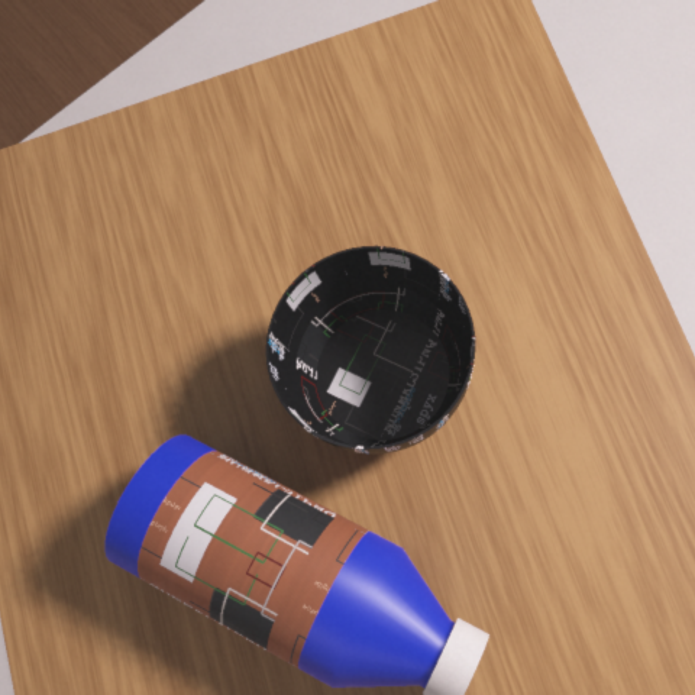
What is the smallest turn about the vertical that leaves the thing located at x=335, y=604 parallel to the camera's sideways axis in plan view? 28 degrees
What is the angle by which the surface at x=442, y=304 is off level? 78 degrees
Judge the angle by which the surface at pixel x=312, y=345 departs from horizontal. 68 degrees
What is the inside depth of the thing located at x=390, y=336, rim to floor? 0.049 m
